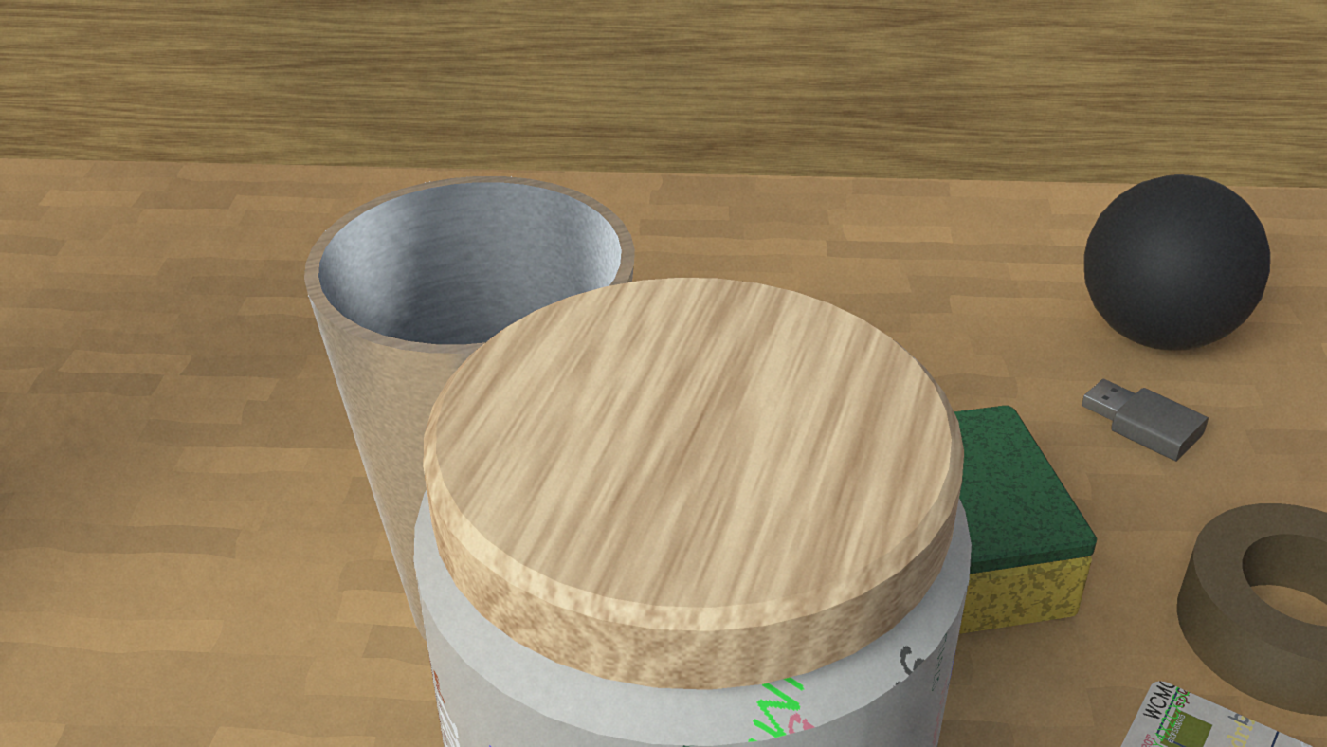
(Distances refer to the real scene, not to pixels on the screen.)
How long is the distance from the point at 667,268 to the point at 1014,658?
0.203 m

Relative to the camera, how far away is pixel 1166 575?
368 mm

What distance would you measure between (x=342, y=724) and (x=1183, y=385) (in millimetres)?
279

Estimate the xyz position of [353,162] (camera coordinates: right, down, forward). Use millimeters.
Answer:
(-178, -121, 779)

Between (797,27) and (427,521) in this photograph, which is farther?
(797,27)

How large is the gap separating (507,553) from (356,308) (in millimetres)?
157

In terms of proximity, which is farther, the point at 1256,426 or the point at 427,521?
the point at 1256,426

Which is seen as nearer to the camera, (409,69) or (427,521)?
(427,521)

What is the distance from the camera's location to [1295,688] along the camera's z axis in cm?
32.7

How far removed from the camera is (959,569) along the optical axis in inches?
7.76

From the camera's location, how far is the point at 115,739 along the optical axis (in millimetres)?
327

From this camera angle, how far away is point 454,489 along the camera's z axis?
0.184 m

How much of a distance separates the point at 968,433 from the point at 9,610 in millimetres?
261

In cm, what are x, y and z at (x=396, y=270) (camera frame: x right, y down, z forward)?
(-6.4, -2.5, 32.6)

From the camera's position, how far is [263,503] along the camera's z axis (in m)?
0.393

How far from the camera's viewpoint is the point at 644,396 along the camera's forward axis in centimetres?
20.0

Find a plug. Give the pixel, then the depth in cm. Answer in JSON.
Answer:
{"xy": [1147, 418], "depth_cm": 41.0}

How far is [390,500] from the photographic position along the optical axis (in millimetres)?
311
